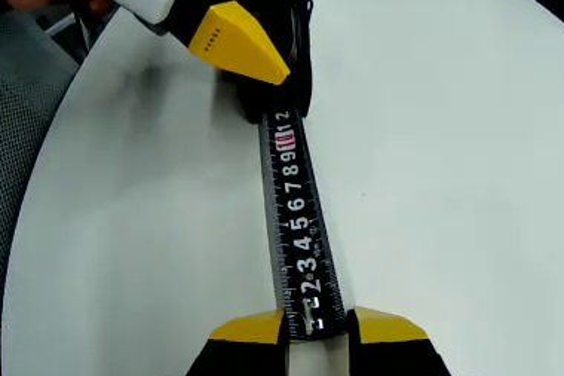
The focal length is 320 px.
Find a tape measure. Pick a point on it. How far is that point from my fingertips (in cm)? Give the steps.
Where the fingertips would meet: pixel (318, 307), depth ≈ 12.5 cm
Tape measure: pixel (307, 287), depth ≈ 11.7 cm
Forward = object depth − fingertip depth = 11.7 − 12.5 = -0.8 cm
Right of the fingertips ≈ -0.4 cm
Down from the fingertips ≈ -1.3 cm
Straight-line distance = √(forward² + right² + down²) = √((-0.8)² + (-0.4)² + (-1.3)²) = 1.6 cm
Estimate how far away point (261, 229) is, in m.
0.149
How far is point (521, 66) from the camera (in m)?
0.222
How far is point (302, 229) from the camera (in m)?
0.131
